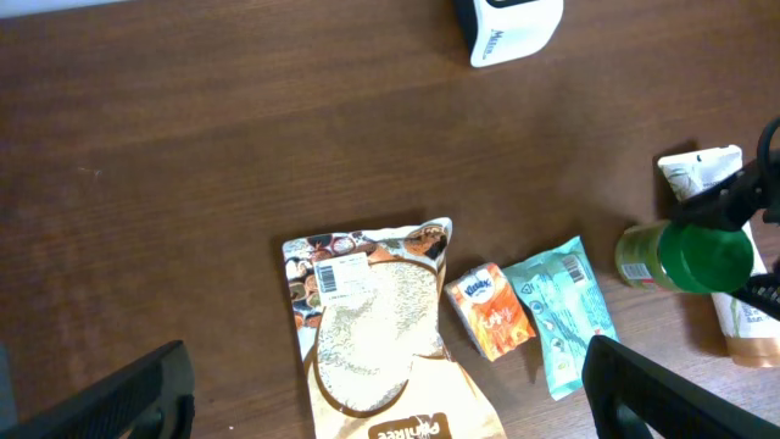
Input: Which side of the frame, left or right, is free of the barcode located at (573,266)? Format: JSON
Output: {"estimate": "left"}
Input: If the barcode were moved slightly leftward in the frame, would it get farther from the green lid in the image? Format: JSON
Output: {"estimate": "yes"}
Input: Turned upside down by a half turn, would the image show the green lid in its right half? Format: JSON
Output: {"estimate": "no"}
